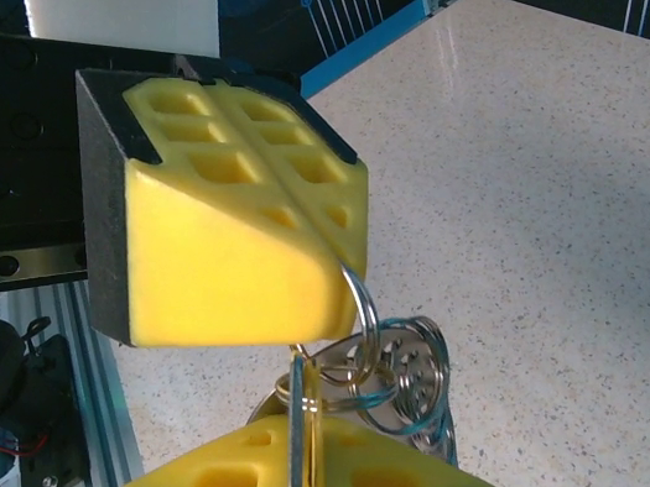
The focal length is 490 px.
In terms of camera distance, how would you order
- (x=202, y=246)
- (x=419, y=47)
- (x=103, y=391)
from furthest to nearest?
(x=419, y=47), (x=103, y=391), (x=202, y=246)

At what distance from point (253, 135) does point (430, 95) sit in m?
0.58

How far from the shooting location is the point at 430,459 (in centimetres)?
7.2

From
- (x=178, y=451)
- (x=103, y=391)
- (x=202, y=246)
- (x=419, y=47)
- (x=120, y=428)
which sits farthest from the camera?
(x=419, y=47)

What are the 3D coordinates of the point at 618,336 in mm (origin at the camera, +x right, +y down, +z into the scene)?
(225, 72, 378)

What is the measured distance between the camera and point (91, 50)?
0.11 m

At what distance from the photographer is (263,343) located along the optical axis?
79 mm

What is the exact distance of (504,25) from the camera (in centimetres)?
67.7

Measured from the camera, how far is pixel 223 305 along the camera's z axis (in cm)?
7.8

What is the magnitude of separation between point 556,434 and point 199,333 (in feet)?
1.14

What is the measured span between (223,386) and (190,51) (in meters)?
0.38

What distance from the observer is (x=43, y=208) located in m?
0.12

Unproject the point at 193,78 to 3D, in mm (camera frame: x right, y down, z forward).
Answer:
(-30, -37, 110)

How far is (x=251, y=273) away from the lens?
7.6 cm

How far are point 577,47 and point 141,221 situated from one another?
661 millimetres

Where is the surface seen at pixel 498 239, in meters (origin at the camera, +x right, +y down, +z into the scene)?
(0.163, -0.004, 0.468)

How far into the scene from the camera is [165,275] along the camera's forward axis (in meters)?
0.08

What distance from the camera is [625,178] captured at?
0.46m

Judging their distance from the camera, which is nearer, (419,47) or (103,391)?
(103,391)

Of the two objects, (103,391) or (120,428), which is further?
(103,391)

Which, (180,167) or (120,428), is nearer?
(180,167)

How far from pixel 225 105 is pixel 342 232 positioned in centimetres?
4.3

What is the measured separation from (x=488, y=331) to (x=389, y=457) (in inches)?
14.45
